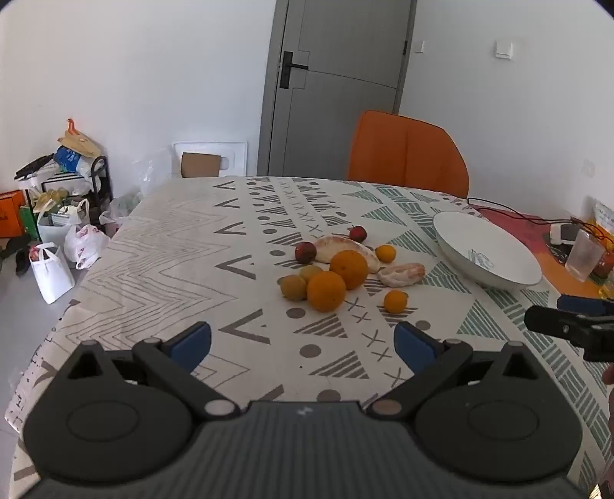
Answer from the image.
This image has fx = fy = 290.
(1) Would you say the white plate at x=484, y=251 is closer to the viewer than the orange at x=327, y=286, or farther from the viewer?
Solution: farther
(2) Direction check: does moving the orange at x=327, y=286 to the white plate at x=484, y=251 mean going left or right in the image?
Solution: right
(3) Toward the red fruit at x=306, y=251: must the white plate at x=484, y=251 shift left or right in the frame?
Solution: left
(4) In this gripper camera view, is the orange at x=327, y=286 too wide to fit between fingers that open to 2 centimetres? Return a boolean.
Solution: true
